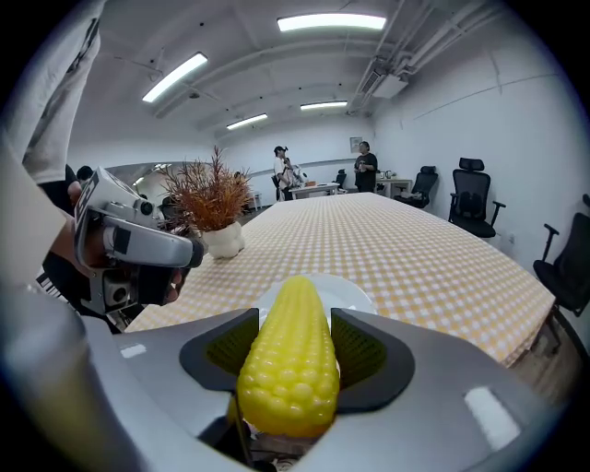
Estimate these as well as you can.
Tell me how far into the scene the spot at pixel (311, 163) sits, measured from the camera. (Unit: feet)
14.6 feet
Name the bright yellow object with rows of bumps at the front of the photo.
An ear of corn
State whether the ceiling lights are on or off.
The ceiling lights are on.
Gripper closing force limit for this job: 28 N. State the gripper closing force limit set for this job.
The gripper closing force limit is 28 N.
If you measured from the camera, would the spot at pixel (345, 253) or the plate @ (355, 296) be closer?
The plate @ (355, 296)
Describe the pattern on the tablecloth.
It has a yellow and white checked pattern.
